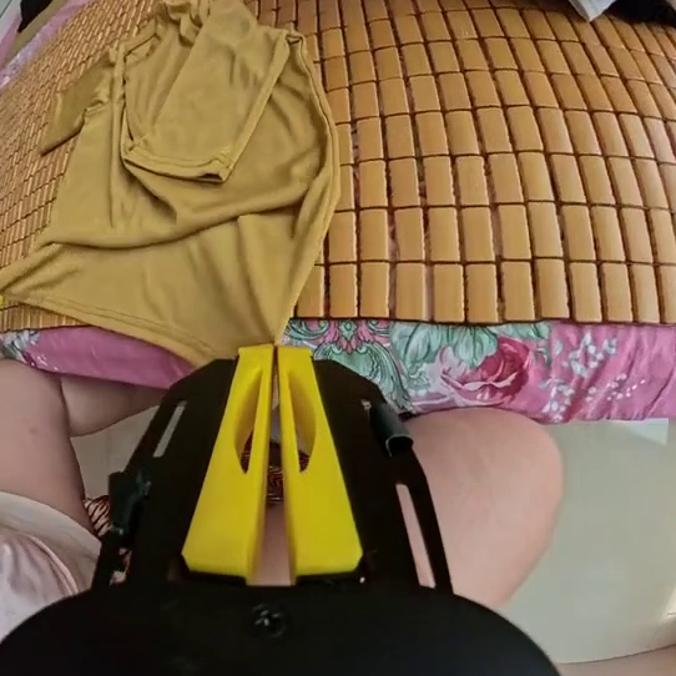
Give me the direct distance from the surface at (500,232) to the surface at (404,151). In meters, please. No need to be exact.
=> 0.09 meters
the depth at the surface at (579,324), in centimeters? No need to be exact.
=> 20 centimeters
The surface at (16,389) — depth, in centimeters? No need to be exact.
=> 37 centimeters
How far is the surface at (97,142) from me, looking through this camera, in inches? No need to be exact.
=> 13 inches
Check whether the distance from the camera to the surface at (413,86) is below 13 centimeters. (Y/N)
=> N
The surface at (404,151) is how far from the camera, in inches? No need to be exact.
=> 9 inches
